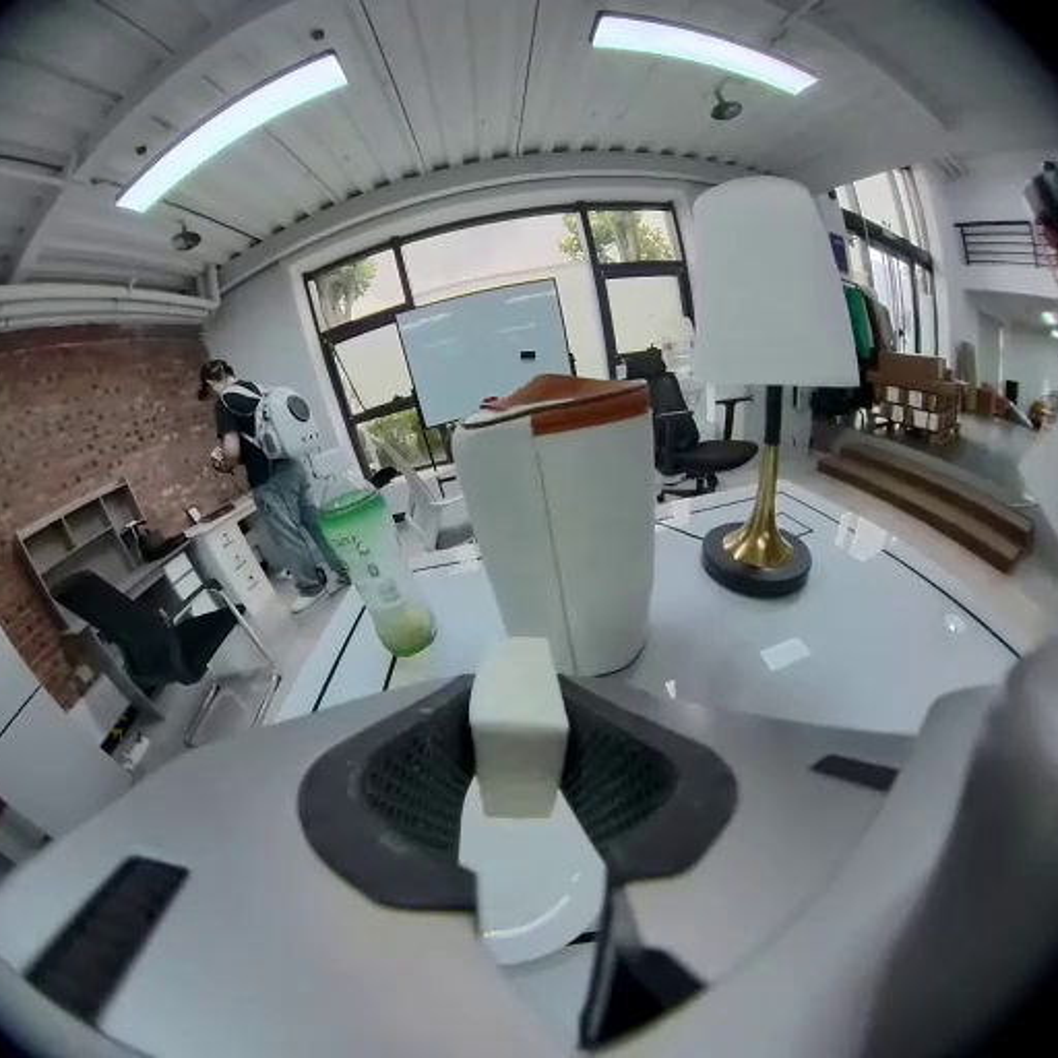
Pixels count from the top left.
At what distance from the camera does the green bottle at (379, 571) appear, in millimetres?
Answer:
275 millimetres
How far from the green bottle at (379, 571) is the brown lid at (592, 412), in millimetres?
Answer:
224 millimetres
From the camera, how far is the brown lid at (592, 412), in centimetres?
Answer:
16.0 centimetres
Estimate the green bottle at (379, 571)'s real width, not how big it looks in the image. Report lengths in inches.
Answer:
2.1 inches
